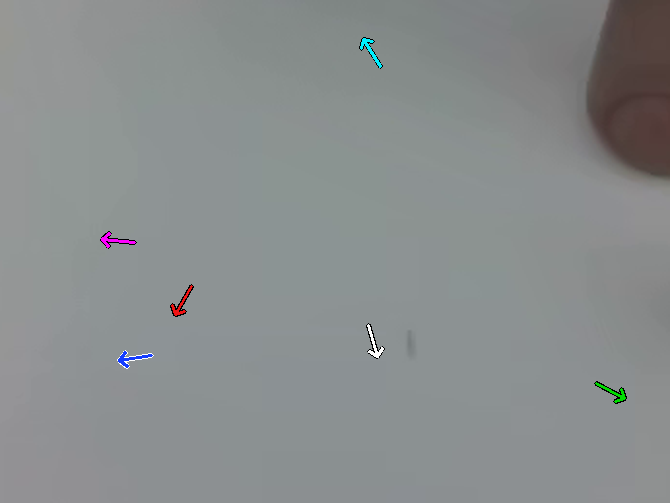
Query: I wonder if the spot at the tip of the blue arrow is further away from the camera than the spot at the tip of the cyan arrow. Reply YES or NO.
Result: NO
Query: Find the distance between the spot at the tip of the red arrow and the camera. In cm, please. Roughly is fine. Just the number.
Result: 44
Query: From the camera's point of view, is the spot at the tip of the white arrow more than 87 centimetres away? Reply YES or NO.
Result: NO
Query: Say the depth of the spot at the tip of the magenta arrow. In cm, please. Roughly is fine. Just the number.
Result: 46
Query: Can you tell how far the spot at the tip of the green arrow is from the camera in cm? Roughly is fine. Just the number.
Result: 42
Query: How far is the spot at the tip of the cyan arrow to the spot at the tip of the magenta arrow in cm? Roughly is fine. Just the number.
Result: 16
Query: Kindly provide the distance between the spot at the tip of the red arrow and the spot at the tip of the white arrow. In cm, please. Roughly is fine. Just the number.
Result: 8
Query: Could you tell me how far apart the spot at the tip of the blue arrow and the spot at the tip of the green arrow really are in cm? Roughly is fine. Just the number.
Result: 18
